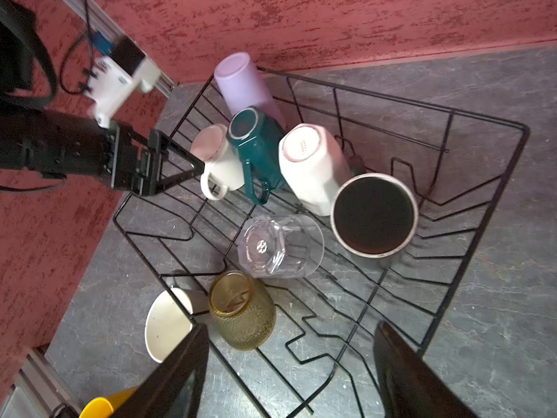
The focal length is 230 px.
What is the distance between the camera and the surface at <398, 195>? Roughly 0.217 m.
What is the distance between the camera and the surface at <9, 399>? Roughly 0.552 m.
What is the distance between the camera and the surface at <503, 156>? Roughly 0.292 m.
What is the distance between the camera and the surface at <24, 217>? Roughly 0.540 m.
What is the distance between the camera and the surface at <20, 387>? Roughly 0.551 m.
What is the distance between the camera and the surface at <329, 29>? Roughly 0.420 m.
